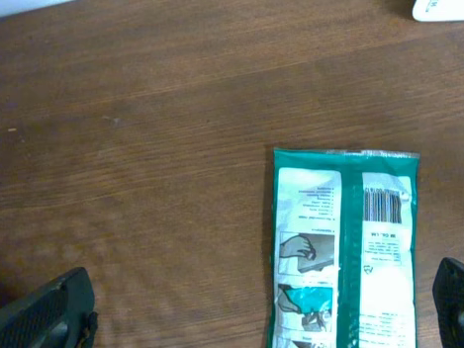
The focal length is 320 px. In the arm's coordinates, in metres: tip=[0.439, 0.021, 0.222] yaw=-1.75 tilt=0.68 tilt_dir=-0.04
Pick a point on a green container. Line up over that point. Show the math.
Green container: pixel (346, 194)
Where the gripper would land: (278, 254)
Error right in the picture: about 0.066 m
Error up in the picture: about 0.057 m
Picture right, in the arm's axes = (cos(yaw), sin(yaw)) = (cos(-1.75), sin(-1.75)) = (-0.178, -0.984)
Picture up, in the arm's axes = (-sin(yaw), cos(yaw)) = (0.984, -0.178)
Move = error right * picture right + error up * picture up = 0.066 * (-0.178, -0.984) + 0.057 * (0.984, -0.178) = (0.044, -0.075) m
Goal = tip + move = (0.439, 0.021) + (0.044, -0.075) = (0.483, -0.054) m
Distance to move = sqrt(0.044^2 + (-0.075)^2) = 0.087 m
Lined up already (within 0.02 m)? 0.087 >= 0.02, so no
